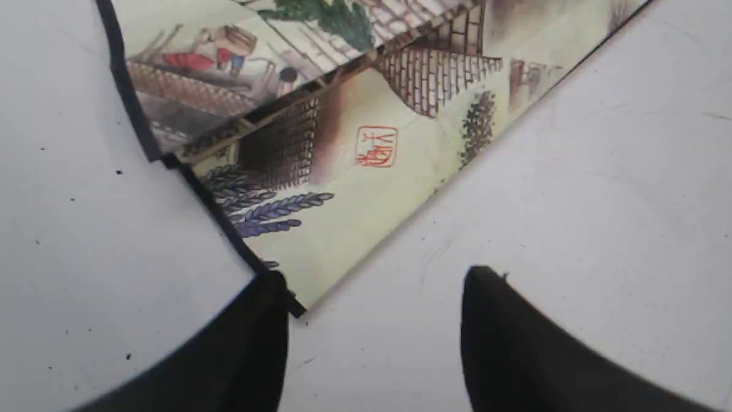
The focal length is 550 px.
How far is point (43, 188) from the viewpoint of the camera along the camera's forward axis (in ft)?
0.58

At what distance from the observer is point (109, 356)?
18.9 cm

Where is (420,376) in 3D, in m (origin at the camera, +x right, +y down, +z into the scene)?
(0.021, 0.064, 0.210)

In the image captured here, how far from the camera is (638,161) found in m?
0.21

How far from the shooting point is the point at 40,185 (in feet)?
0.58

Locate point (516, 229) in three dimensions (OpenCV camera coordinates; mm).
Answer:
(56, 9, 207)

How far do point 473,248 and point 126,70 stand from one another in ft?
0.43

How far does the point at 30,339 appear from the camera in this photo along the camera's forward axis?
18.4 centimetres

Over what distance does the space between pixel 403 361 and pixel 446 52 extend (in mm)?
113

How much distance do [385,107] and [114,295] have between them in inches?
4.35

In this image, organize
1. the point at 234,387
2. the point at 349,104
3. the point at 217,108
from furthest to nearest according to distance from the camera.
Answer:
the point at 349,104 > the point at 217,108 > the point at 234,387

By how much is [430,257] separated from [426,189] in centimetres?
2.5

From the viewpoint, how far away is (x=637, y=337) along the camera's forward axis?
0.22m

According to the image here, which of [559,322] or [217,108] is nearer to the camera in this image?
[217,108]

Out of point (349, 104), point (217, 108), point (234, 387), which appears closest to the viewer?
point (234, 387)

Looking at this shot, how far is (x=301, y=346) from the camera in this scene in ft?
0.66

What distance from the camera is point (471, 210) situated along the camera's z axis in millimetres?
202

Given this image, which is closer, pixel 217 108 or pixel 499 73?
pixel 217 108

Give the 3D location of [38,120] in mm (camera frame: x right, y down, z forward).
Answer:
(-101, -27, 173)

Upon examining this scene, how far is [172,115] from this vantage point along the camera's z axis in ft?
0.49

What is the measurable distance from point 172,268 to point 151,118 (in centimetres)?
5.9

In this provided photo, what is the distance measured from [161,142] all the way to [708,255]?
21.0 cm

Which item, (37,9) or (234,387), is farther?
(37,9)
